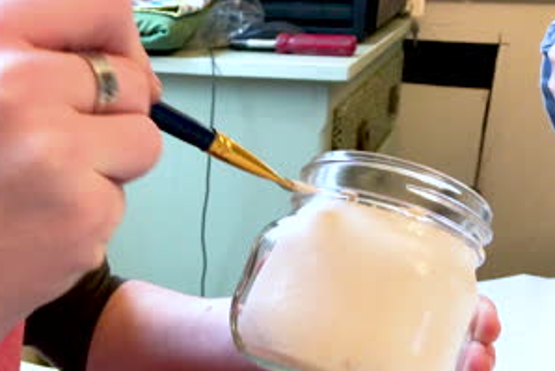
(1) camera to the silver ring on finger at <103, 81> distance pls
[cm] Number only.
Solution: 36.9
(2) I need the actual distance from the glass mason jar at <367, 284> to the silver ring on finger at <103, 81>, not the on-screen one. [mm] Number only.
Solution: 136
